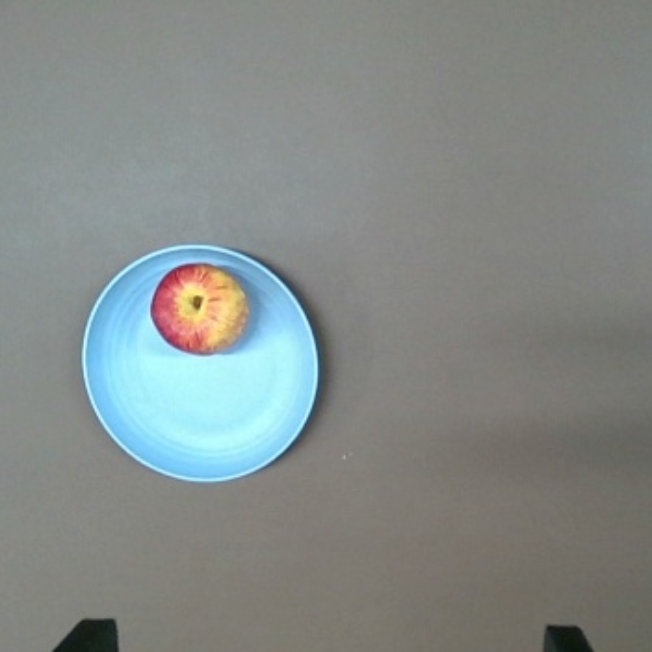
Q1. To fill a windowsill from end to end, which would you need a greater number of, the blue plate near (199, 418) or the apple?
A1. the apple

Q2. If a hook dragged the apple horizontally until it reached the nearer side edge of the picture, would it move right or left?
A2. left

Q3. If the photo were rotated a quarter turn counterclockwise, would the apple end up nearer the top or bottom?
A3. bottom

Q4. If someone wrote a plus sign in front of their answer for the length of the blue plate near (199, 418) minus the length of the apple, did they err?
A4. no

Q5. One statement says the blue plate near (199, 418) is right of the image centre; another says it is left. Which should be accepted, the second or the first?
A5. the second

Q6. Someone sees this photo directly on a screen. Which half, right or left, should they look at to find the blue plate near (199, 418)?
A6. left

